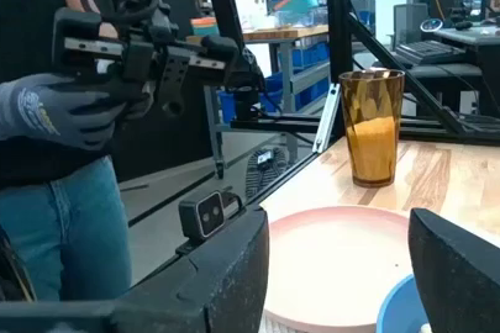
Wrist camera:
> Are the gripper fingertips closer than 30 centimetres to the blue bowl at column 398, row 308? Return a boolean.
true
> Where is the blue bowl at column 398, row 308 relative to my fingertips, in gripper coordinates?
right 5.8 centimetres, down 13.8 centimetres, forward 12.5 centimetres
